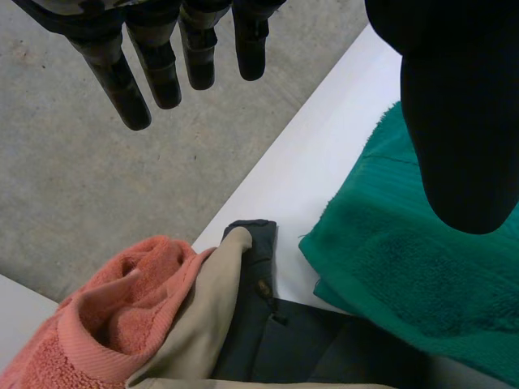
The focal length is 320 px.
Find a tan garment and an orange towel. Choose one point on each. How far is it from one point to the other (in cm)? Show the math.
Tan garment: pixel (188, 352), depth ≈ 18.6 cm
Orange towel: pixel (103, 332), depth ≈ 20.8 cm
Offset across the image ≈ 6.1 cm
Depth offset = 20.8 − 18.6 = 2.2 cm
Distance = √(offset across the image² + depth offset²) = √(6.1² + 2.2²) = 6.5 cm
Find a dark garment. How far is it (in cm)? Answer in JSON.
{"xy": [280, 342], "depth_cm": 20.0}
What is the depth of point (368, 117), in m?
0.363
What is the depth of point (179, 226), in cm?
61.4
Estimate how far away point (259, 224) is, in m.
0.336
